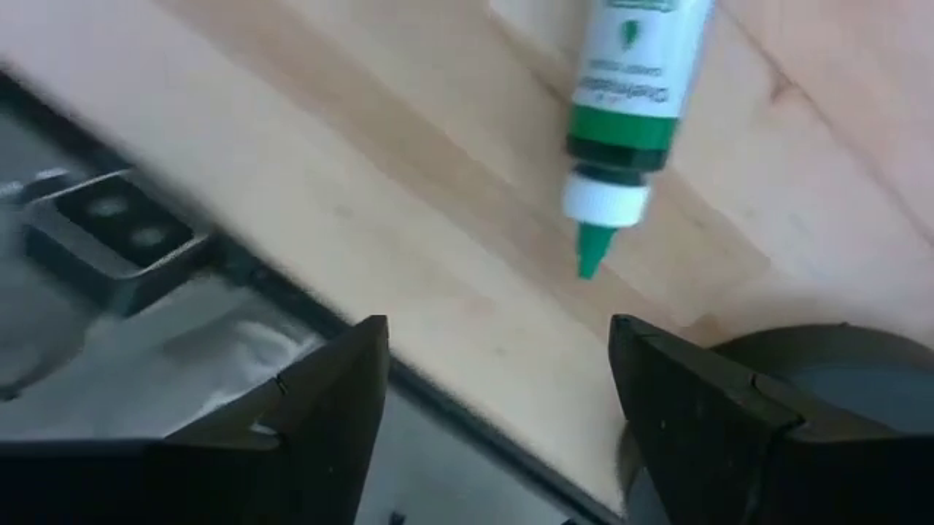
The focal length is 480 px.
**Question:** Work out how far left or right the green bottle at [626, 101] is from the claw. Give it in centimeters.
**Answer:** About 3.6 centimeters right, I think.

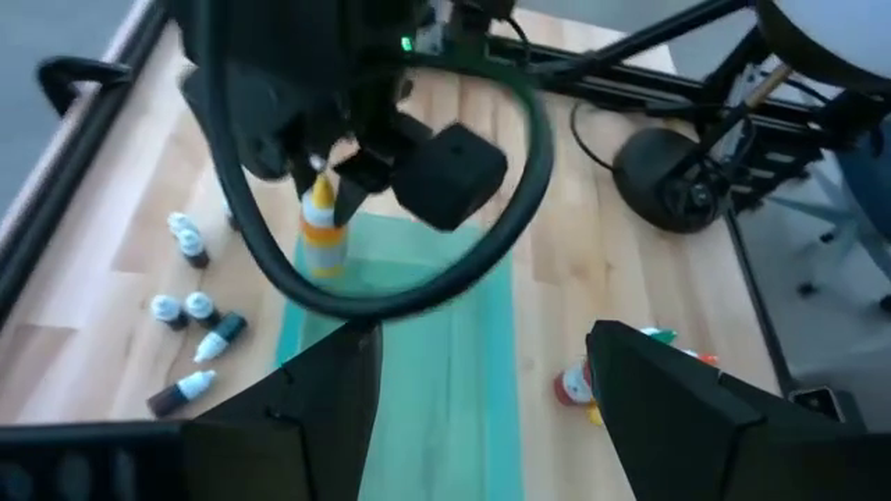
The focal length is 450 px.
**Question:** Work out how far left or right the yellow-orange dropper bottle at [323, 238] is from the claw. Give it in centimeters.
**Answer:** About 9.8 centimeters left, I think.

